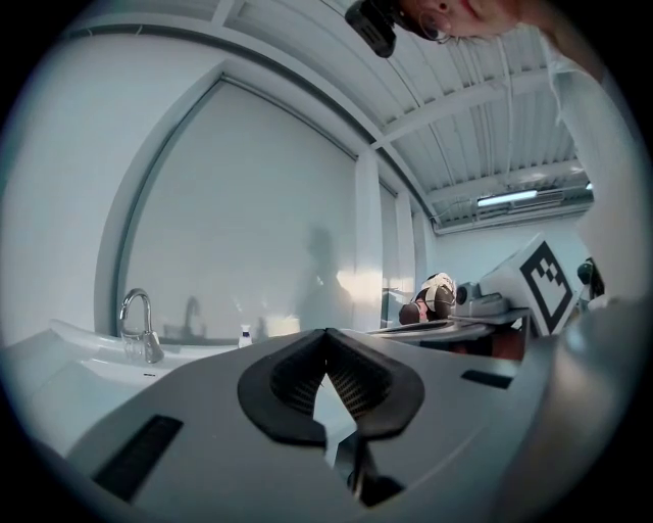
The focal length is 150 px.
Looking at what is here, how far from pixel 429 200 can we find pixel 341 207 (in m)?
2.176

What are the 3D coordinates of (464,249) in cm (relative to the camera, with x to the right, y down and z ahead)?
(309.2, -16.3, 271.0)

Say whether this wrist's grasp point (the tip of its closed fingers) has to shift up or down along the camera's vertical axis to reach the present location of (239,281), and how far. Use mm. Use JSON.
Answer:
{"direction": "down", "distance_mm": 68}

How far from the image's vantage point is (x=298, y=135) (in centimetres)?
106.7

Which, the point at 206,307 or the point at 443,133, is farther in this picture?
the point at 443,133

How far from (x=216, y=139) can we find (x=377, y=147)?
159.2 centimetres

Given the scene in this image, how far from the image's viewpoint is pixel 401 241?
2030 millimetres

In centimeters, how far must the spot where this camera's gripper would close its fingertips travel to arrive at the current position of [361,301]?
122.8

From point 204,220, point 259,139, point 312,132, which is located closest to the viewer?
point 204,220

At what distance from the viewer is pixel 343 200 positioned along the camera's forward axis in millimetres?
1340

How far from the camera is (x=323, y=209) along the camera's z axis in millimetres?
1160

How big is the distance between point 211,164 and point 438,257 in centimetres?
401.1

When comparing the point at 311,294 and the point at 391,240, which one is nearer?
the point at 311,294

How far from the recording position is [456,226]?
2.812 meters

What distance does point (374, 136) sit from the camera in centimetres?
135.3

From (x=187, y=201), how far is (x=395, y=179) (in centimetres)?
229.0

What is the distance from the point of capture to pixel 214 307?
60.6 centimetres

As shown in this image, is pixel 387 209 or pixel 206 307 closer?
pixel 206 307

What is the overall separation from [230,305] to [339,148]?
1699 mm

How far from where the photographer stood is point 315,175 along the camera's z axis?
3.763ft

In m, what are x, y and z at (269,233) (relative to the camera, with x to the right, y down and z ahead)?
(-0.313, -0.136, 0.847)

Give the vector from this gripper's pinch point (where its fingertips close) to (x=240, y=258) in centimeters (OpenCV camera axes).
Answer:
(-43.4, -4.4, 61.1)

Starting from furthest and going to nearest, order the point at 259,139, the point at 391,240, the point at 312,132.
the point at 391,240 → the point at 312,132 → the point at 259,139

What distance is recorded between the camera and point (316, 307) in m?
1.008

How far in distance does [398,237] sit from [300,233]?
1625mm

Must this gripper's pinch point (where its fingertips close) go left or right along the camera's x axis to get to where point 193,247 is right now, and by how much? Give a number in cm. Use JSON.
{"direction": "left", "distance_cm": 60.4}

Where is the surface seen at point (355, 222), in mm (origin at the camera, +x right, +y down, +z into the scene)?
(293, -333, 1428)
